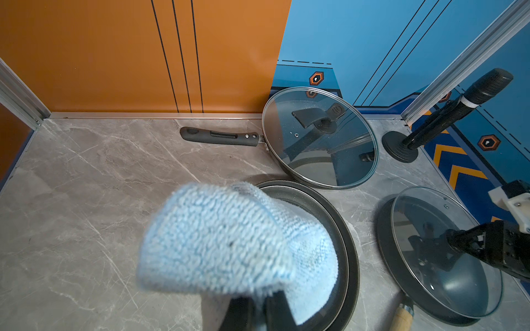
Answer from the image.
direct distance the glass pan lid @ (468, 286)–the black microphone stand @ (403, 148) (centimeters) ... 35.4
